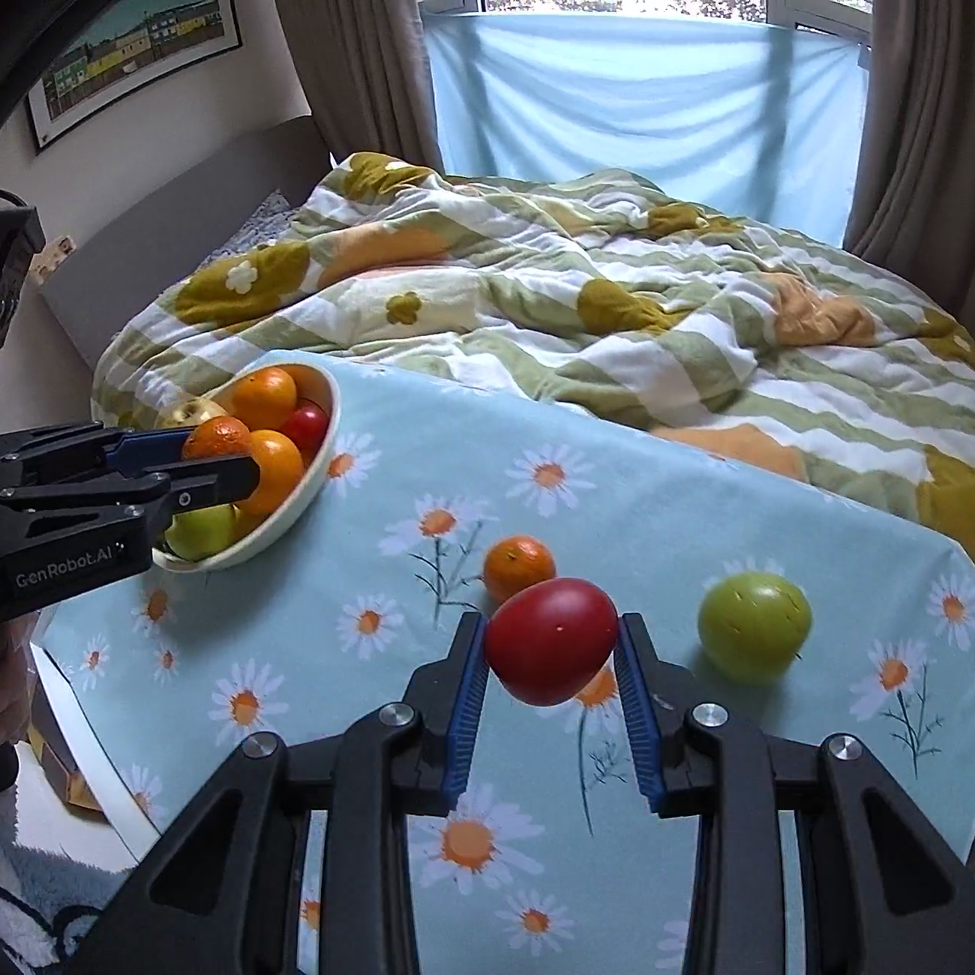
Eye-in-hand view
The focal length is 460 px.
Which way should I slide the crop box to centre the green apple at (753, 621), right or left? right
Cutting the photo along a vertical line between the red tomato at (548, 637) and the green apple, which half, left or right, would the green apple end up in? right
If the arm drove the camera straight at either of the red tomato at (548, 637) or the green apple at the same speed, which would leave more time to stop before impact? the green apple
